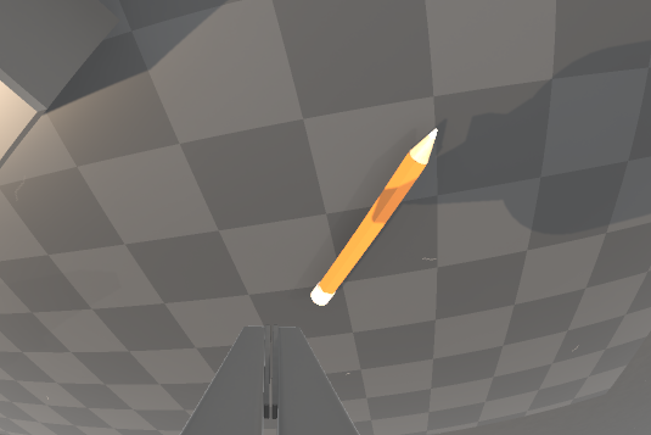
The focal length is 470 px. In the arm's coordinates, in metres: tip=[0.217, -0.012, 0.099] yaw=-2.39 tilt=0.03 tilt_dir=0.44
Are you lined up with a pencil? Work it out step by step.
Pencil: at (375, 218)
Where the gripper would land: (276, 220)
Offset right in the image ≈ 0.033 m
Offset up in the image ≈ 0.009 m
Image right, in the arm's axes = (cos(yaw), sin(yaw)) = (cos(-2.39), sin(-2.39)) = (-0.731, -0.683)
Image up, in the arm's axes = (-sin(yaw), cos(yaw)) = (0.683, -0.731)
Move = offset right · image right + offset up · image up = 0.033 · (-0.731, -0.683) + 0.009 · (0.683, -0.731) = (-0.018, -0.029) m
Target = tip + move = (0.217, -0.012) + (-0.018, -0.029) = (0.199, -0.041) m
Distance to move = √((-0.018)² + (-0.029)²) = 0.034 m
Lined up (within 0.02 m)? 0.034 ≥ 0.02, so no
